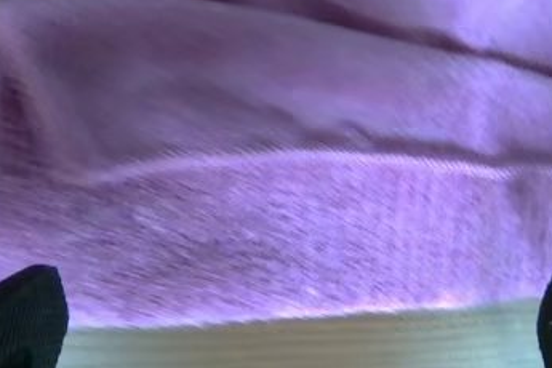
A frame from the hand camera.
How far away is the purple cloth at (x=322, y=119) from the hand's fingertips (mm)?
86mm
